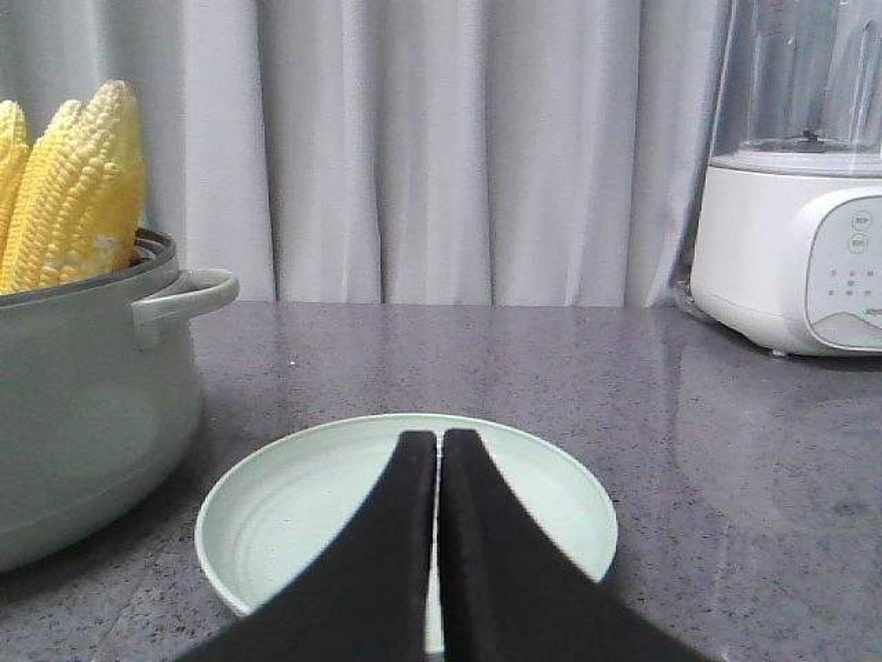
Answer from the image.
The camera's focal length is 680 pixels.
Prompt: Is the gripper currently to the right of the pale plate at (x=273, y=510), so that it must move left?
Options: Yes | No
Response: Yes

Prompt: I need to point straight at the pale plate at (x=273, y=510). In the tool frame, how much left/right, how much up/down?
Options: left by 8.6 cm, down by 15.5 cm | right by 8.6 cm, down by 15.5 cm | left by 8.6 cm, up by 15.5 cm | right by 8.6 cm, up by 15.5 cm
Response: left by 8.6 cm, down by 15.5 cm

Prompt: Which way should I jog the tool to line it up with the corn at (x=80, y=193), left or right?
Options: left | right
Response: left

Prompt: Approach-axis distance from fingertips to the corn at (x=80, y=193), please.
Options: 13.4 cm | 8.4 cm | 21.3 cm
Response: 21.3 cm

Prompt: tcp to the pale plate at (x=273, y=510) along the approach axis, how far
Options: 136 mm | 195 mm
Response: 195 mm

